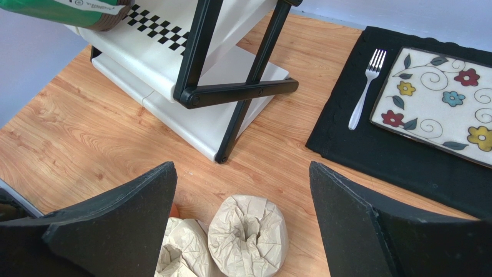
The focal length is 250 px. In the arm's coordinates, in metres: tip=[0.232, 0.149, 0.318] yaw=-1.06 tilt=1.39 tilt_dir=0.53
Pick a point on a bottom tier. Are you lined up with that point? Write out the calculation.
Bottom tier: pixel (198, 124)
Where the gripper would land, going straight down: (263, 223)
Offset right in the picture ≈ -0.129 m
Offset up in the picture ≈ 0.212 m
Picture right, in the arm's axes = (cos(yaw), sin(yaw)) = (cos(-1.06), sin(-1.06)) = (0.489, -0.872)
Picture up, in the arm's axes = (-sin(yaw), cos(yaw)) = (0.872, 0.489)
Move = offset right × picture right + offset up × picture up = -0.129 × (0.489, -0.872) + 0.212 × (0.872, 0.489) = (0.122, 0.216) m
New position = tip + move = (0.232, 0.149) + (0.122, 0.216) = (0.354, 0.365) m
Distance to move = √(0.122² + 0.216²) = 0.248 m
Lined up (within 0.02 m)? 0.248 ≥ 0.02, so no
